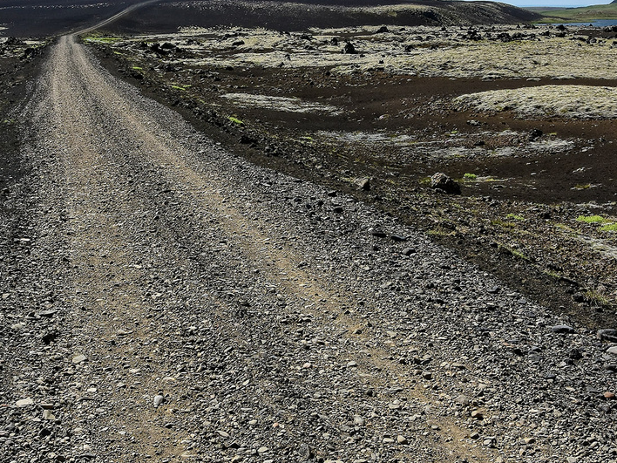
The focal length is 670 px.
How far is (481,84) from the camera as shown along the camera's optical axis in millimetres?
55059

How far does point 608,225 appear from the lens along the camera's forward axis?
973 inches

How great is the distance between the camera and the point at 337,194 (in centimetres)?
2315

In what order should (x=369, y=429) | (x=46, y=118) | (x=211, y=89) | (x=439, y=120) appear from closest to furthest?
(x=369, y=429), (x=46, y=118), (x=439, y=120), (x=211, y=89)

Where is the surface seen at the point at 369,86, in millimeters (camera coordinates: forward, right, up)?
(57118, 4962, 12449)

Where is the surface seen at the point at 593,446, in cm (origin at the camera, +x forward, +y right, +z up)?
(1105, 411, -310)

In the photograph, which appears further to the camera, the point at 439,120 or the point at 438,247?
the point at 439,120

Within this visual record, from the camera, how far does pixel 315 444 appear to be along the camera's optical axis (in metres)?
10.6

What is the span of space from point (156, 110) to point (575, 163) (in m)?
22.0

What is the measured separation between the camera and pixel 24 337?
13.0 m

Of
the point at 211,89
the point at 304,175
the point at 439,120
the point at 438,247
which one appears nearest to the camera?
the point at 438,247

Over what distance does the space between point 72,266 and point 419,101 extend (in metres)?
37.8

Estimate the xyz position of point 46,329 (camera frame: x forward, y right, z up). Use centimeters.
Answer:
(1335, -539, -200)

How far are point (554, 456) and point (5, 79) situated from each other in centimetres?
5269

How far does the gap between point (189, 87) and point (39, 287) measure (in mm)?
41214

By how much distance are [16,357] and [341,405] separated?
6.03 metres

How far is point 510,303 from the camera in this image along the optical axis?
51.2 feet

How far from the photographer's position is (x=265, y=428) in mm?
10824

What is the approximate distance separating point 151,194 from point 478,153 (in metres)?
20.6

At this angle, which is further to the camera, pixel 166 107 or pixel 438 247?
pixel 166 107

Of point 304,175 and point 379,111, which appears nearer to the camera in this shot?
point 304,175

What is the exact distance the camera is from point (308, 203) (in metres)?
21.7

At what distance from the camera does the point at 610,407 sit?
12.1 m
